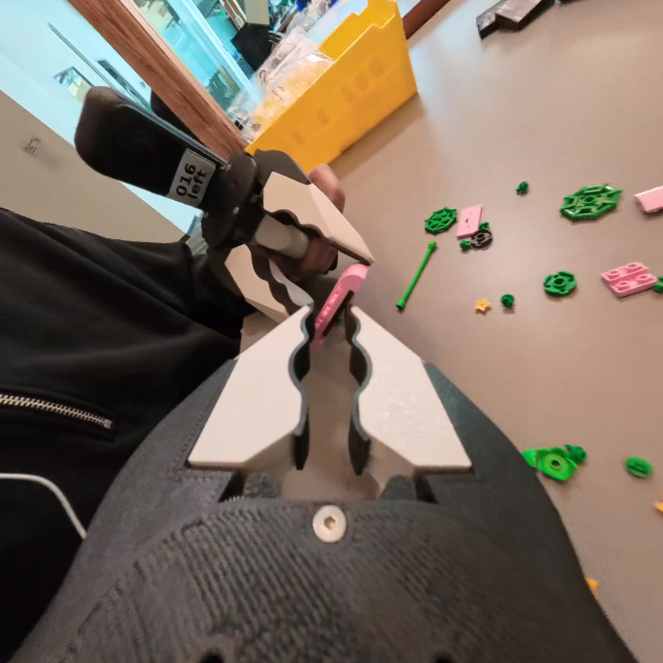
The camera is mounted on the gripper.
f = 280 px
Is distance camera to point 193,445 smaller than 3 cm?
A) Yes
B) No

B

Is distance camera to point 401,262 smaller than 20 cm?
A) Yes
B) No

B

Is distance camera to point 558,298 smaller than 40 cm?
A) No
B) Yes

B

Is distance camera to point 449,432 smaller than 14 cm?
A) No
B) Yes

B

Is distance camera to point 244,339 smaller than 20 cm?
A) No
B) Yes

A

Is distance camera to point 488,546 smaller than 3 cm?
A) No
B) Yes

A

